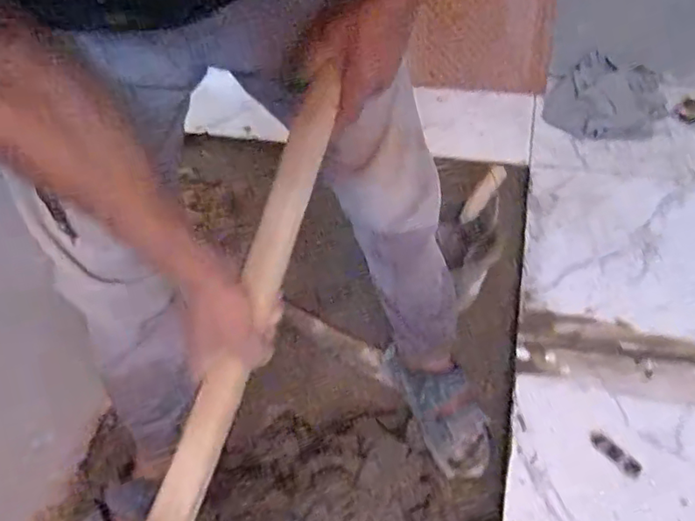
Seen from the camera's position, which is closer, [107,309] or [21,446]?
[107,309]

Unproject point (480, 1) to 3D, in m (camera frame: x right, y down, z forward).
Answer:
(0.366, -0.711, 1.431)

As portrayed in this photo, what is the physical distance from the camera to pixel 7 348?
0.791m

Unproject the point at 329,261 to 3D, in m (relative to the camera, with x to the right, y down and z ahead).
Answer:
(-0.029, -0.002, 1.133)

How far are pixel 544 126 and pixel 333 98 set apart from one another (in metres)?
1.053

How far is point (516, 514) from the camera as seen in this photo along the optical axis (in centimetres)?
79.6

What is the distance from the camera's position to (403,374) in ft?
3.087

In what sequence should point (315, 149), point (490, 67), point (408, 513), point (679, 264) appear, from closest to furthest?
point (315, 149) → point (408, 513) → point (679, 264) → point (490, 67)

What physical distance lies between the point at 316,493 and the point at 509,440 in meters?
0.300

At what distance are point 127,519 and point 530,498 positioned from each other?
564mm

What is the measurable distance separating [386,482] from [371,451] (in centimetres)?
4.8

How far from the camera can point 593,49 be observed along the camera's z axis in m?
1.449

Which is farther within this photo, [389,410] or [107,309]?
[389,410]

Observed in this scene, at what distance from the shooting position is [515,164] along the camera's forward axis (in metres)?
1.354

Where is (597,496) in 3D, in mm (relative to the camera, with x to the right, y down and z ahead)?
(366, 341, 792)

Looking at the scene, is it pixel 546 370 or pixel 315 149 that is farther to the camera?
pixel 546 370

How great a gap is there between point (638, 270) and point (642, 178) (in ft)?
1.007

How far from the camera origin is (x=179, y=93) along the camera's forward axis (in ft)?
1.942

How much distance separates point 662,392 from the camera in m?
0.870

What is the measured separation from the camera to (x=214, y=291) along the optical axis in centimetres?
51.8

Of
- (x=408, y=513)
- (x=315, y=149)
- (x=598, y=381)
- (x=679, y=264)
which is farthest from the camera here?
(x=679, y=264)

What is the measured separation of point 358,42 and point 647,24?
137.5cm

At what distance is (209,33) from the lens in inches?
19.97
